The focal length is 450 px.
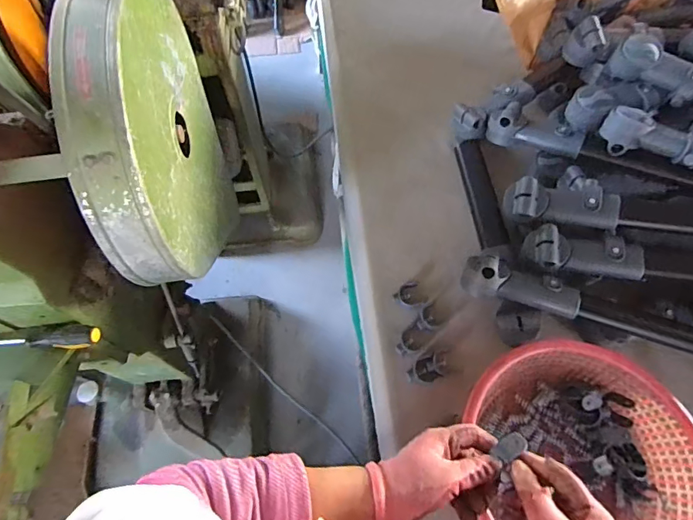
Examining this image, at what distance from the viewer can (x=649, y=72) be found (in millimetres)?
756

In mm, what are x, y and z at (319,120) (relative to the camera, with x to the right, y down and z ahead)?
(-118, -596, 1855)

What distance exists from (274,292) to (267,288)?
0.091 ft

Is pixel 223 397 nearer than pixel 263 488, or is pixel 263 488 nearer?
pixel 263 488

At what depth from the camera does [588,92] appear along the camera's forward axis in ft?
2.535

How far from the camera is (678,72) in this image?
0.743 meters

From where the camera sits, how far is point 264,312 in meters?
1.496

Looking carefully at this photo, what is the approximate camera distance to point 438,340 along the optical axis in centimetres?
73.0

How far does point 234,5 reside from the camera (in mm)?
744

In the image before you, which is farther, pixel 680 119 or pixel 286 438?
pixel 286 438

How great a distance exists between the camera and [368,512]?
42.7cm

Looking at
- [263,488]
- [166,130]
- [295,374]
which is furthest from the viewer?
[295,374]

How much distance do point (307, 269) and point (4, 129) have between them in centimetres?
116.8

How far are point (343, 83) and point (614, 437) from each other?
0.793m

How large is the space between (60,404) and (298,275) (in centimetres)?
97.4

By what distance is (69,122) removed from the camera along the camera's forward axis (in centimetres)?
42.2

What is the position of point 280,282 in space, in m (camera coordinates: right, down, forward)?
(-0.240, 0.080, 1.599)

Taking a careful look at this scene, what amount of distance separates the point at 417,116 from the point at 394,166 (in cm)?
11.7

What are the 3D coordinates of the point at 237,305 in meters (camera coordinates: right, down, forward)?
(-0.355, 0.144, 1.436)

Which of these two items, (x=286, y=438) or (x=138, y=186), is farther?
(x=286, y=438)

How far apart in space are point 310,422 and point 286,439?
0.085 metres

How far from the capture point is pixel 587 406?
0.656m

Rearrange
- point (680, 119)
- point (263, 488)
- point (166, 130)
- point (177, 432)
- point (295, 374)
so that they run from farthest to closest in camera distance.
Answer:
point (295, 374) > point (177, 432) > point (680, 119) > point (166, 130) > point (263, 488)
